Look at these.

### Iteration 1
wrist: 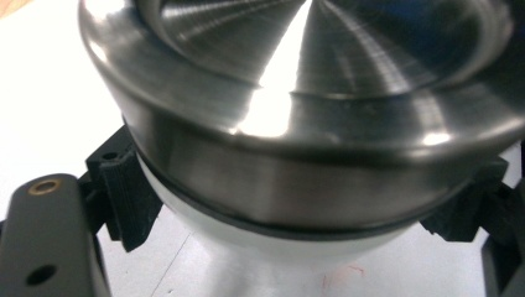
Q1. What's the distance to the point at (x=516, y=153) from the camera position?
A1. 21.5 centimetres from the camera.

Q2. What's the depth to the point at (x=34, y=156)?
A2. Its depth is about 20.2 centimetres.

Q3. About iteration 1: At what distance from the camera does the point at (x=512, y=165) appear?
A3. Estimated at 21.0 centimetres.

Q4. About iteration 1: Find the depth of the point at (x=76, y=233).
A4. Around 5.5 centimetres.


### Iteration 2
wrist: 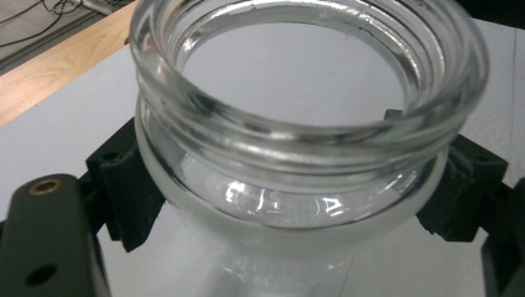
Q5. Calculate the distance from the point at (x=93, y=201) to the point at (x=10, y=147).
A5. roughly 22.0 centimetres

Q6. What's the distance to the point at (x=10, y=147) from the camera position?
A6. About 21.9 centimetres from the camera.

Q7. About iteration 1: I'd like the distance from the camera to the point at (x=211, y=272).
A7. It's about 16.4 centimetres away.

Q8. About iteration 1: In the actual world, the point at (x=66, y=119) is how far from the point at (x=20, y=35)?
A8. My estimate is 13.4 centimetres.

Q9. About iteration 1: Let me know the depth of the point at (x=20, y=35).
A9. 27.1 centimetres.

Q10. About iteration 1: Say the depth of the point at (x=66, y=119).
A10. Its depth is about 22.0 centimetres.

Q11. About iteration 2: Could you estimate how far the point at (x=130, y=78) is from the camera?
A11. Around 27.1 centimetres.

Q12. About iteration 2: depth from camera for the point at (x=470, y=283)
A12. 17.1 centimetres, roughly.

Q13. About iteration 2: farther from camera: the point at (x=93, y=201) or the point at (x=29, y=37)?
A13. The point at (x=29, y=37) is the more distant one.

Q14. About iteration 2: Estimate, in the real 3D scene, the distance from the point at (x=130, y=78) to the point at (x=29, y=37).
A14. It's about 163.6 centimetres.

